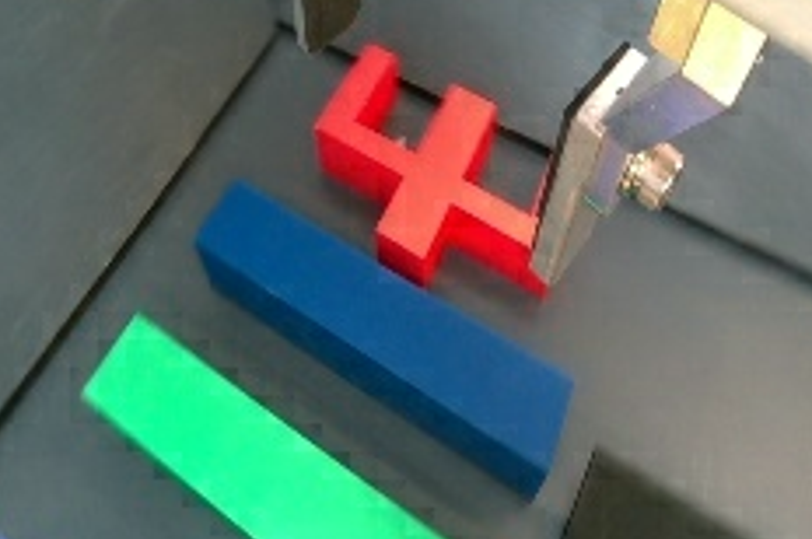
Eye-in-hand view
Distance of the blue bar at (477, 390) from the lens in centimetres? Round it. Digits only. 25
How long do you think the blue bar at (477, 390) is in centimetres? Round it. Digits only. 20
